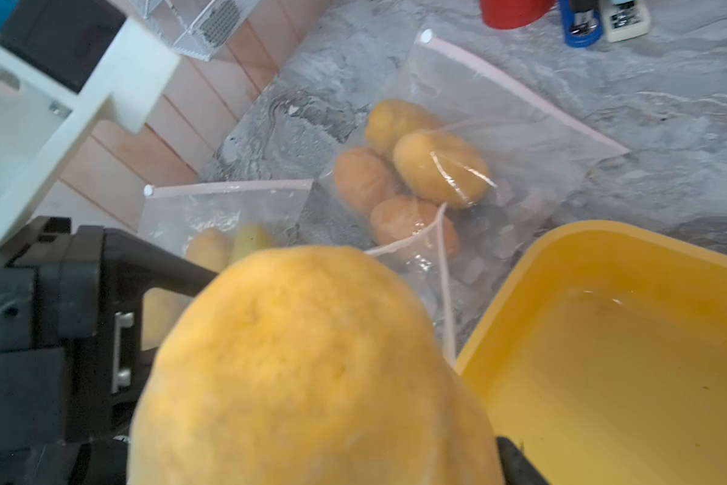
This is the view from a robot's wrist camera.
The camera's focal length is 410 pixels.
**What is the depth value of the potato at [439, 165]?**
37.6 centimetres

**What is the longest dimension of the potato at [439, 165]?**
9.5 centimetres

